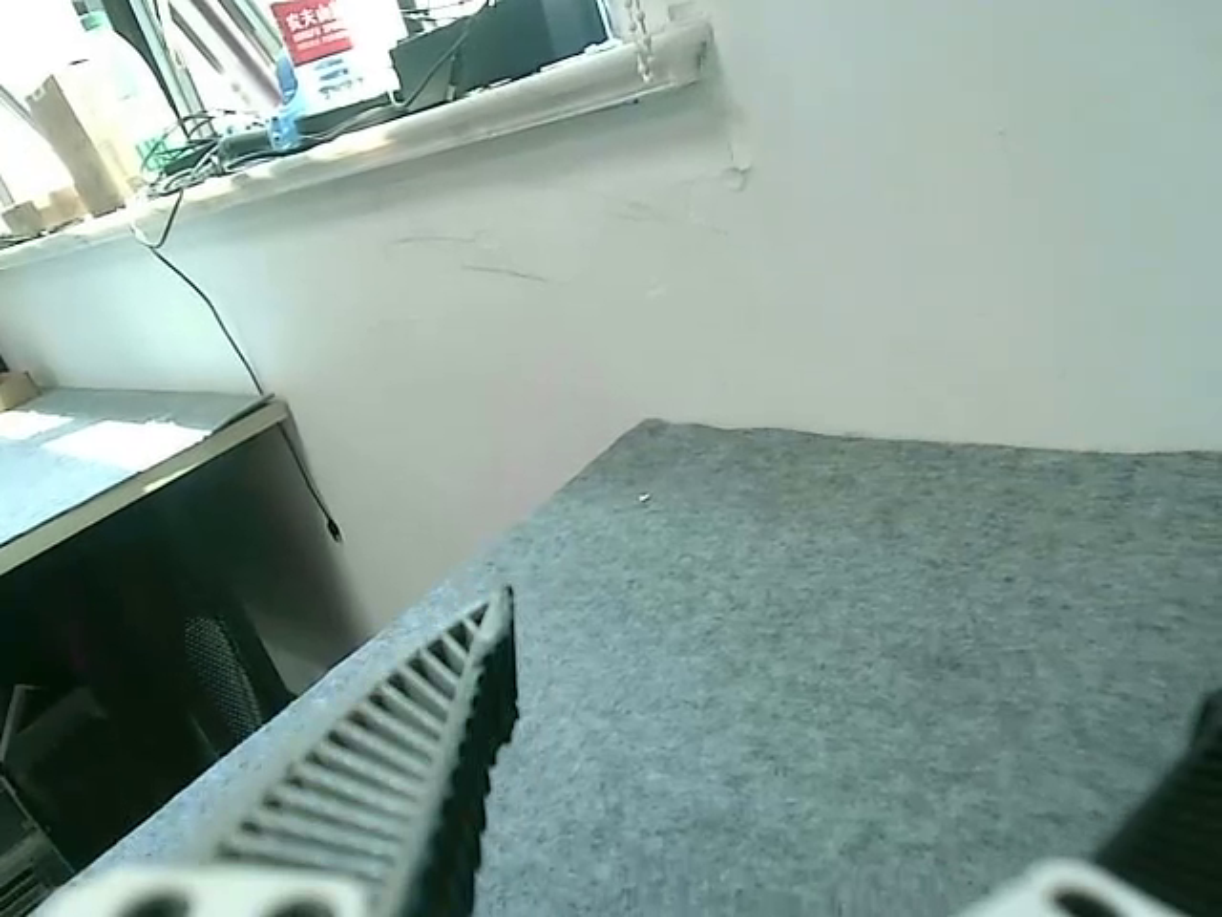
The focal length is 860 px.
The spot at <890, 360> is five centimetres above the table.
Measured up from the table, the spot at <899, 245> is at twelve centimetres.
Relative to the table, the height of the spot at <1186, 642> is zero centimetres.
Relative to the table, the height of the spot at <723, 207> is sixteen centimetres.
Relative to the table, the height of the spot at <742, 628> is zero centimetres.
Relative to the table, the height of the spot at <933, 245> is twelve centimetres.
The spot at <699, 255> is thirteen centimetres above the table.
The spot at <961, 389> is four centimetres above the table.
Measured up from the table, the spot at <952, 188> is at fifteen centimetres.
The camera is twenty-seven centimetres above the table.
